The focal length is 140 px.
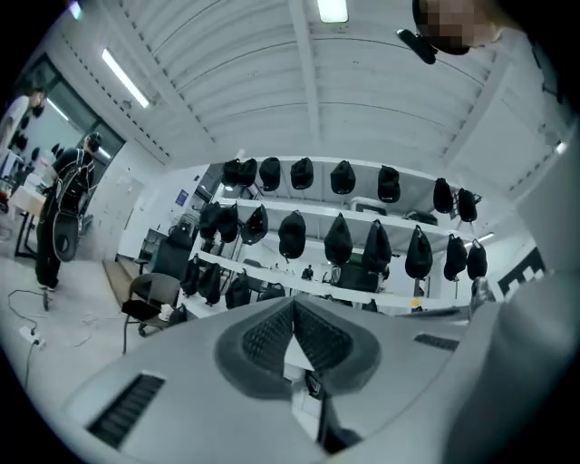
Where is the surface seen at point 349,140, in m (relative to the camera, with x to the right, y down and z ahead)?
(0.783, -1.224, 1.542)

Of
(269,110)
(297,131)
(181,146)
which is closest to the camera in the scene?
(269,110)

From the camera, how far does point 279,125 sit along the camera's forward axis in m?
1.600

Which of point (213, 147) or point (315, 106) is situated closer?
point (315, 106)

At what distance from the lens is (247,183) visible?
92.9 centimetres

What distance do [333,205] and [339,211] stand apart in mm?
723

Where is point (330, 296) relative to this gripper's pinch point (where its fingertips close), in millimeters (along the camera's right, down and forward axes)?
(172, 244, 463)

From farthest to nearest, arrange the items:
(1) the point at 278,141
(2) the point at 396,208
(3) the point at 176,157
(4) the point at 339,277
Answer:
(3) the point at 176,157, (1) the point at 278,141, (2) the point at 396,208, (4) the point at 339,277

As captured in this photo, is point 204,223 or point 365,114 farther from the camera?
point 365,114

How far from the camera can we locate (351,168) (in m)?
0.752

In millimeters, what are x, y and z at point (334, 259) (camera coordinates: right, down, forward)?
(213, 137, 635)

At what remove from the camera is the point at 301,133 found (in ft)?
5.415

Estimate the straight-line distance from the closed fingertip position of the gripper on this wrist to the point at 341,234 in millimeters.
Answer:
545

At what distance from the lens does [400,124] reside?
1.110 metres

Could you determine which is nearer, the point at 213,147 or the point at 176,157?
the point at 213,147

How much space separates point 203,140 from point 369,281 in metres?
2.967

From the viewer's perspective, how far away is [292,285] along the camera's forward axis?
2.103 ft

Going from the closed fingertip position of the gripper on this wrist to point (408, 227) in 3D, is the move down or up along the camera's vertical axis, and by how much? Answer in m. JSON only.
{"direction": "up", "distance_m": 0.078}

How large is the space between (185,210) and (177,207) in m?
0.309

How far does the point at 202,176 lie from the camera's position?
3.884 metres

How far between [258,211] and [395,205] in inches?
47.64

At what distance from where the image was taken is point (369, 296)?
21.50 inches

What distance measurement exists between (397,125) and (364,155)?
23.79 inches

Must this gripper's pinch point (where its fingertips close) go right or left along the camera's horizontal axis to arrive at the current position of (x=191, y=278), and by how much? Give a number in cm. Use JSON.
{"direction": "left", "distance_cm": 61.5}

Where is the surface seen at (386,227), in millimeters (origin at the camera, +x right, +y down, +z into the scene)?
(540, -25, 678)

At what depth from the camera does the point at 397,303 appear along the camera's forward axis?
50.6 centimetres

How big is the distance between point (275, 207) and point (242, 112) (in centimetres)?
174.5
